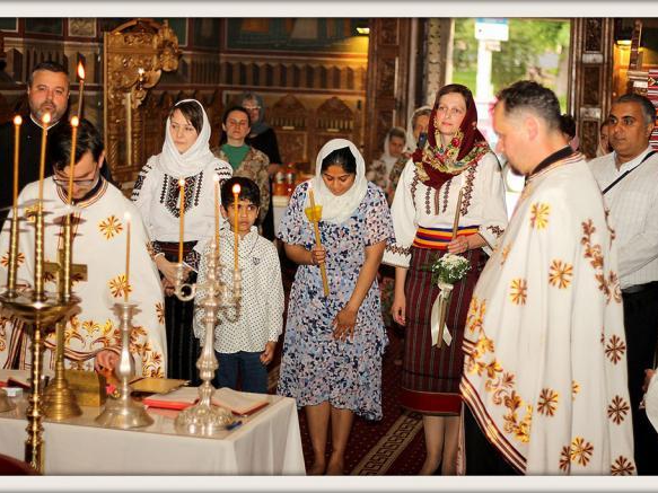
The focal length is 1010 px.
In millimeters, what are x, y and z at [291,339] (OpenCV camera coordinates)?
(-174, 432, 4694)

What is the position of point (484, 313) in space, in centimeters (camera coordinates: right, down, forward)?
(50, 21, 324)

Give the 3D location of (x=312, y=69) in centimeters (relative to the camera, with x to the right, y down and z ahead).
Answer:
(-22, -233, 1326)

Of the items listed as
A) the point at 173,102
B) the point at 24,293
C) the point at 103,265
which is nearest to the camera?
the point at 24,293

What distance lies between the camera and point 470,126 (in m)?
4.44

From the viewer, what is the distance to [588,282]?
3.12 m

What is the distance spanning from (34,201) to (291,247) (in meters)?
1.79

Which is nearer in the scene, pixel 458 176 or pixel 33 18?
pixel 458 176

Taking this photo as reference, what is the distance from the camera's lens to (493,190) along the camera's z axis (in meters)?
4.44

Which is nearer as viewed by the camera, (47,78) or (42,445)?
(42,445)

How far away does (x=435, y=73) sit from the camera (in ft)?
44.8

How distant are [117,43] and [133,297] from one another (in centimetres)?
569

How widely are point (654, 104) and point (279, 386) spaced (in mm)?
2323

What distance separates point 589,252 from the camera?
3.13m

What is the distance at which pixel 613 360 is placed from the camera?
10.7 feet

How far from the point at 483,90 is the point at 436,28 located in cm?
113

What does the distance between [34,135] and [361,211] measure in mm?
1642

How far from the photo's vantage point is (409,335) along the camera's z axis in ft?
14.9

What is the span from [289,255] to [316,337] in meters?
0.40

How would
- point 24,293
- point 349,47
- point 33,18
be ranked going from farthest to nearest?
point 349,47 → point 33,18 → point 24,293

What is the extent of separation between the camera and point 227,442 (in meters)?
2.87

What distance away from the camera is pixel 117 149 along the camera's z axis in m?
9.04

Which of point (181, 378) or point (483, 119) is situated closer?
point (181, 378)
